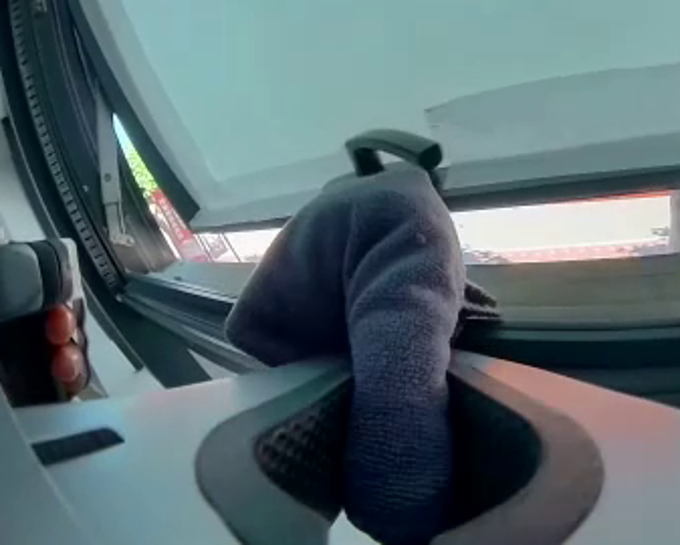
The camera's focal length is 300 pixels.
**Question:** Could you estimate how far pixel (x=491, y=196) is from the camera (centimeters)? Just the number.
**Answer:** 21.0

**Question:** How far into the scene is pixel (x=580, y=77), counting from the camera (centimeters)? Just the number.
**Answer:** 14.2

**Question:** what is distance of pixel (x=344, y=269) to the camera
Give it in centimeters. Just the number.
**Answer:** 10.6

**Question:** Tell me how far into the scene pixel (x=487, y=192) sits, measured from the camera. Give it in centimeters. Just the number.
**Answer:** 21.0

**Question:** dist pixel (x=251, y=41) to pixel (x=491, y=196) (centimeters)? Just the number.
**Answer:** 28.5

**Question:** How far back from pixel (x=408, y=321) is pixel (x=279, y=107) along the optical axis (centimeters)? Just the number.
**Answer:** 21.9

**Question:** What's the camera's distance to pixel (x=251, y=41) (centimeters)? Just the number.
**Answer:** 26.2

